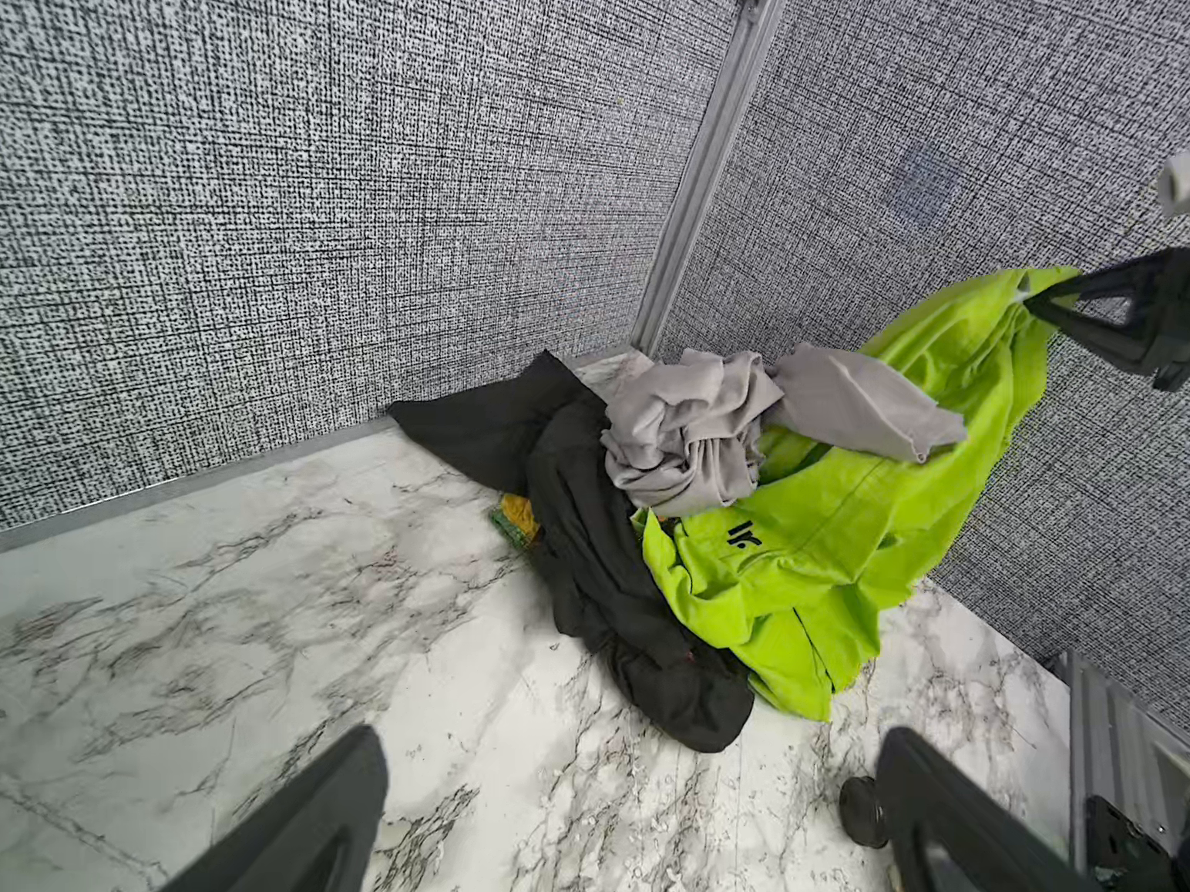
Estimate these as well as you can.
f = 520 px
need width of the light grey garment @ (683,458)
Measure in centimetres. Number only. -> 13.8
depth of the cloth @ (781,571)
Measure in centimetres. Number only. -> 43.1
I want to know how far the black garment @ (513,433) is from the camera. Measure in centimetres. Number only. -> 55.3
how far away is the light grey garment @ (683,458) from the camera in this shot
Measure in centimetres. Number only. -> 44.6
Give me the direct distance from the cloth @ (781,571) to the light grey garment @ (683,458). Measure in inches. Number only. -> 4.7
